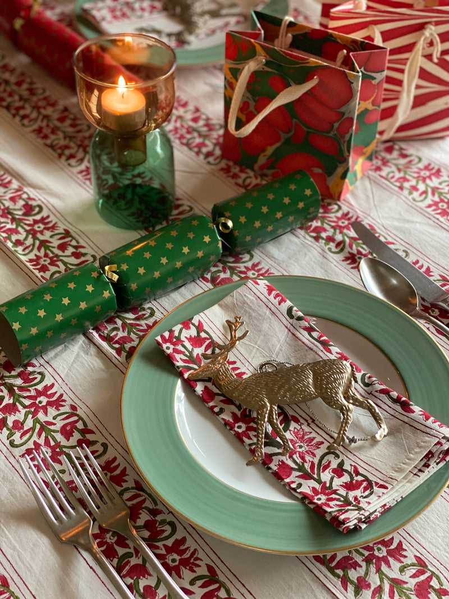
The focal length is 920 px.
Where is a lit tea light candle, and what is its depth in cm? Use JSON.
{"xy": [123, 108], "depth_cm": 82.6}
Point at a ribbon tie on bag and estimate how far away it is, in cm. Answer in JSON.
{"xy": [409, 74], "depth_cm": 94.5}
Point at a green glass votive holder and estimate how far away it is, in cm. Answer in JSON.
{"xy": [129, 127], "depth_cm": 84.3}
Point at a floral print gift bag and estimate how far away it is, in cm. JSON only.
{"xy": [303, 101], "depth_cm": 90.1}
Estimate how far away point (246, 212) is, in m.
0.87
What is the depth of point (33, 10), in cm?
110.7
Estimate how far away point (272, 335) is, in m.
0.77
